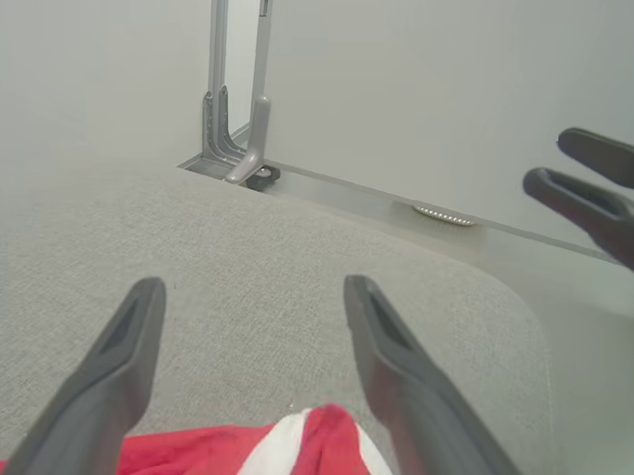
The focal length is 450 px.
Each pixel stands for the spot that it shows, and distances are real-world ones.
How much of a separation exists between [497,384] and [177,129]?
3.179ft

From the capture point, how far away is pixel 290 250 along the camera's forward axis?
399mm

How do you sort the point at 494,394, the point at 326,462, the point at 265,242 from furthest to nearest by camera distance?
1. the point at 265,242
2. the point at 494,394
3. the point at 326,462

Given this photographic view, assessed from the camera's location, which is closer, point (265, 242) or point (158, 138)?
point (265, 242)

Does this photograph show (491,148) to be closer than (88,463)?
No

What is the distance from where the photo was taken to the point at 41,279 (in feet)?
1.048

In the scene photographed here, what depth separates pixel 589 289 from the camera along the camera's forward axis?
0.916 metres

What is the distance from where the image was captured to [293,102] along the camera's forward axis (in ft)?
3.625

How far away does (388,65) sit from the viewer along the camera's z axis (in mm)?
999

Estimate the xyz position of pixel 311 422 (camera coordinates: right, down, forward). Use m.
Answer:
(-0.003, 0.094, 0.238)

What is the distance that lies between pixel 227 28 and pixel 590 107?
81.8 centimetres

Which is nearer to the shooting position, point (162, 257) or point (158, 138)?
point (162, 257)

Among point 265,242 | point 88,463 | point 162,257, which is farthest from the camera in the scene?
point 265,242

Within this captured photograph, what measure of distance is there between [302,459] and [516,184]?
3.117 ft

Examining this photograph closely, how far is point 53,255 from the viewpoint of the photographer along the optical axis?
345mm

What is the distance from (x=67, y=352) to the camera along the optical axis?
0.874ft

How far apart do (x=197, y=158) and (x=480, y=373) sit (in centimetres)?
104.1

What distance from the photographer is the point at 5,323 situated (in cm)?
28.0

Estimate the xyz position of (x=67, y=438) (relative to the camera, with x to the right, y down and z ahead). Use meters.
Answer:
(-0.036, 0.029, 0.062)

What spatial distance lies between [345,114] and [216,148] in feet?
1.270

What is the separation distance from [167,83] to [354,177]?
49.8 cm

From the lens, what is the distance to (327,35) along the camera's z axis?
1.001 m

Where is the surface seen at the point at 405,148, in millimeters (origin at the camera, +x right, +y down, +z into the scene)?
(201, -205, 1083)
